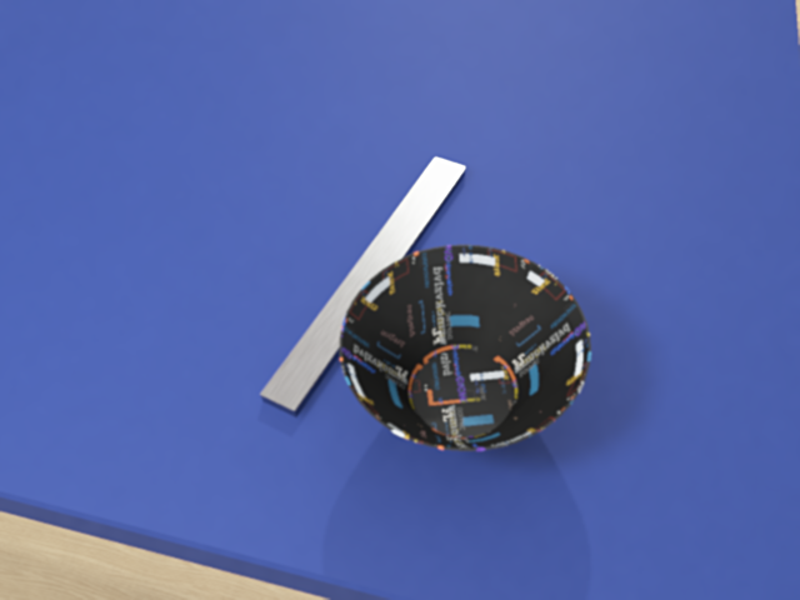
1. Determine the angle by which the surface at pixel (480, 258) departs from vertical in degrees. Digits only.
28
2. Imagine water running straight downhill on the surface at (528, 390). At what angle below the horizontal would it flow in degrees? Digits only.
56
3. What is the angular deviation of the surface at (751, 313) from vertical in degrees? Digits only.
90
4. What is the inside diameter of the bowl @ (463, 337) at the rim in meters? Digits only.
0.109
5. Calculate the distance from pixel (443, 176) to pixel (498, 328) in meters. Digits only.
0.124
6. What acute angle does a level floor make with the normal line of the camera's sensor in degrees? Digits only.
52
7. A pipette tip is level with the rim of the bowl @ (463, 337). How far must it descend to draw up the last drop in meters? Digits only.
0.046
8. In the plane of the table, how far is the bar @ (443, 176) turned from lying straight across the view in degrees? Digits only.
61
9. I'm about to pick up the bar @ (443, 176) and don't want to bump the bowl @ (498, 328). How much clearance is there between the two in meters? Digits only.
0.032
